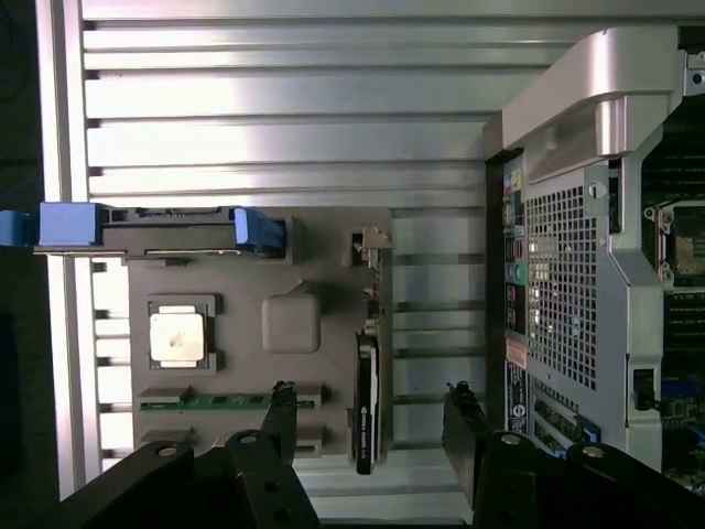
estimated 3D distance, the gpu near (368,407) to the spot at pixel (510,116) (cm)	22.0
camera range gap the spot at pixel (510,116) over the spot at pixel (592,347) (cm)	6.5
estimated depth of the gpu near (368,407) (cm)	28.8
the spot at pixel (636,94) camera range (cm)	19.9
